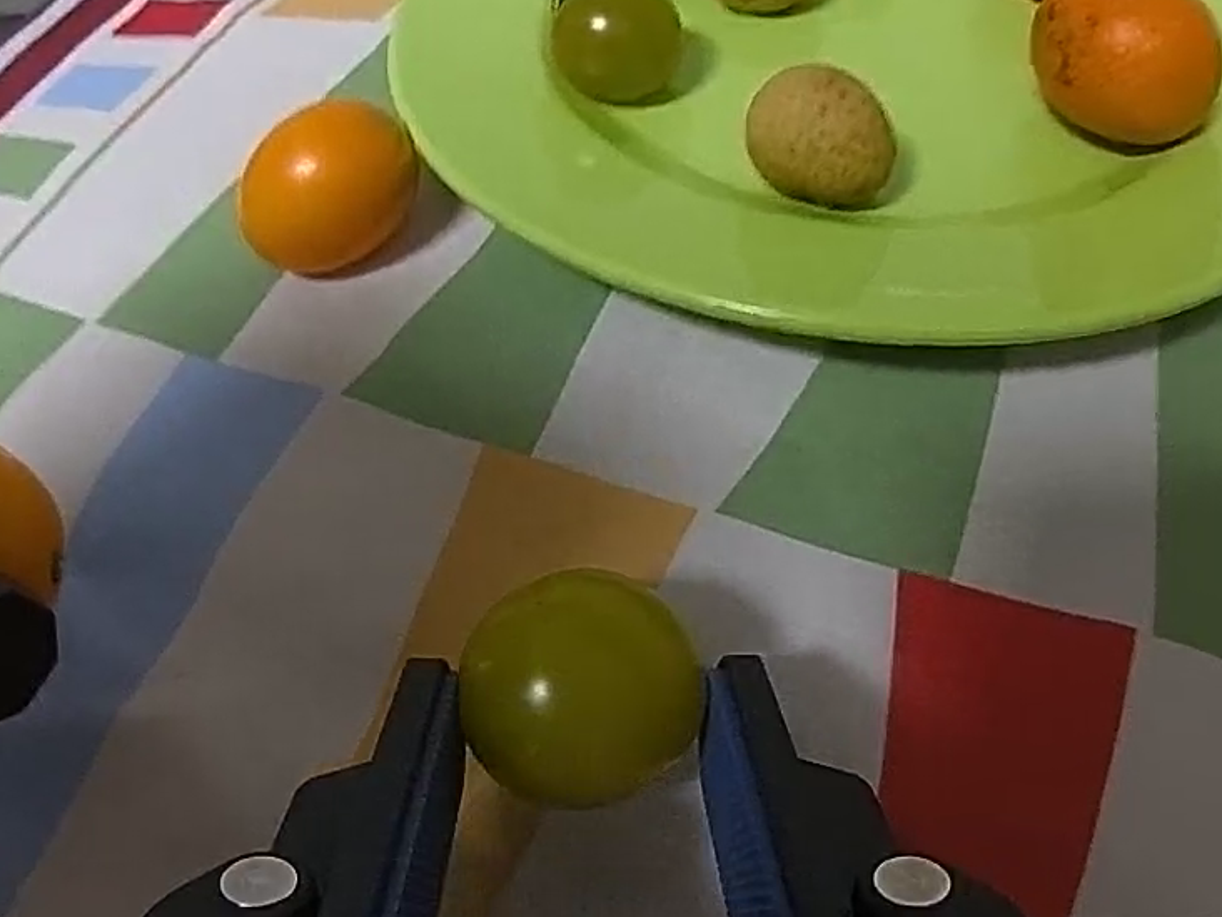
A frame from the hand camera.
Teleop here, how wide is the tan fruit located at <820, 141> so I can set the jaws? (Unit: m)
0.029 metres

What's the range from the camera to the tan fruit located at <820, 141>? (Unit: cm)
17.4 centimetres

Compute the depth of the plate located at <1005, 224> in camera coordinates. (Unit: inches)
6.9 inches

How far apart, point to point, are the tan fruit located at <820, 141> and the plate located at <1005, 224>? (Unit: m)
0.038 metres

